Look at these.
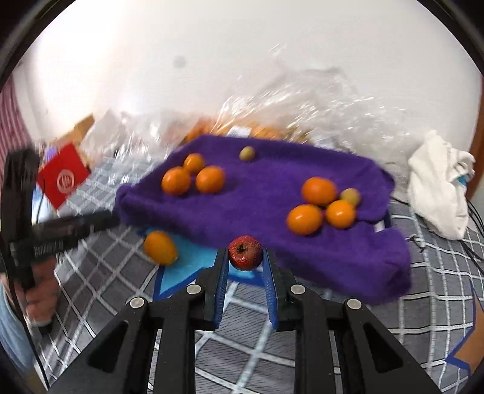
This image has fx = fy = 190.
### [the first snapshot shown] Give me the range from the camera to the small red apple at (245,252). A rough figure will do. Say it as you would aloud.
eleven centimetres

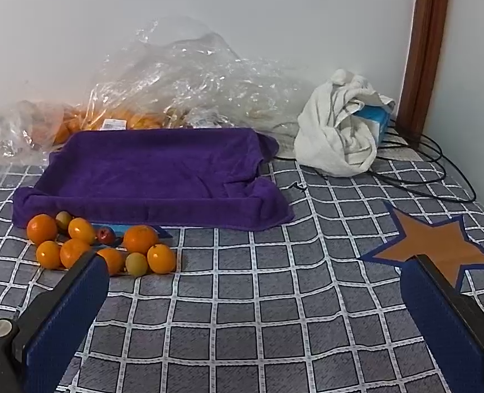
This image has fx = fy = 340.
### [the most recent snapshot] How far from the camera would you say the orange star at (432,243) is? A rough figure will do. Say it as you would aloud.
thirty-nine centimetres

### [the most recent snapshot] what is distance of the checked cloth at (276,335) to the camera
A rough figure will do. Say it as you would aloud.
thirty centimetres

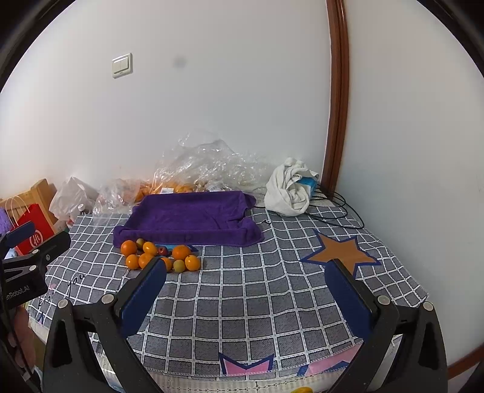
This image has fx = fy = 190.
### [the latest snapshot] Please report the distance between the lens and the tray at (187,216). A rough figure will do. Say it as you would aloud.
fifty-three centimetres

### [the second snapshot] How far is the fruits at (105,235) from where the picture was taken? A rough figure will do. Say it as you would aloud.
forty centimetres

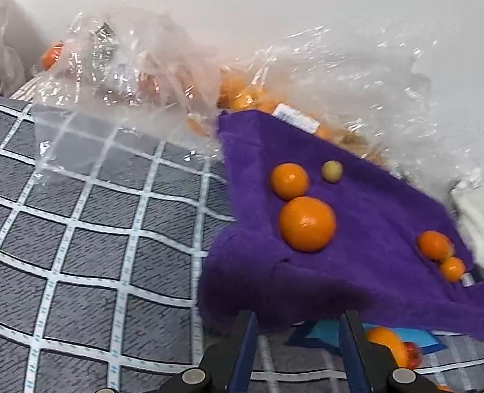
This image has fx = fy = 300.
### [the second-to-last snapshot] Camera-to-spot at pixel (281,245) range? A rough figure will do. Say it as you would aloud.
forty-two centimetres

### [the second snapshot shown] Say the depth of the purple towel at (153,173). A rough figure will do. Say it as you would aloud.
fifty-three centimetres

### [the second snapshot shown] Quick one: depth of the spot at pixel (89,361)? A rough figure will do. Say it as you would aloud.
twenty-eight centimetres

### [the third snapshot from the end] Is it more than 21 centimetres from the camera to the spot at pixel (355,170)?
yes

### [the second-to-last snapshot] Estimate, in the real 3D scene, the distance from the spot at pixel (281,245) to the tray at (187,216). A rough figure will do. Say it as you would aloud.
twenty-eight centimetres

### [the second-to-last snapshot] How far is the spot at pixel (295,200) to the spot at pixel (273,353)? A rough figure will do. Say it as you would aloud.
forty-one centimetres

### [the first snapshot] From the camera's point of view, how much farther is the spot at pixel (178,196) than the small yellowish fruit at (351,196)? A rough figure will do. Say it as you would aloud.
six centimetres

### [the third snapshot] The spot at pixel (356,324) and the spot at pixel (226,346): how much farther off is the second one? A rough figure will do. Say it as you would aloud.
sixteen centimetres

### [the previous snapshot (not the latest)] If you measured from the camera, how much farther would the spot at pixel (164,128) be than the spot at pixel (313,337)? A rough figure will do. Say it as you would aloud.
thirty-seven centimetres

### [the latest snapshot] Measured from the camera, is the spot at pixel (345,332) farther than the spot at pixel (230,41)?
no

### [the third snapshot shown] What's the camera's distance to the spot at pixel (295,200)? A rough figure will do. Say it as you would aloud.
fifty-three centimetres

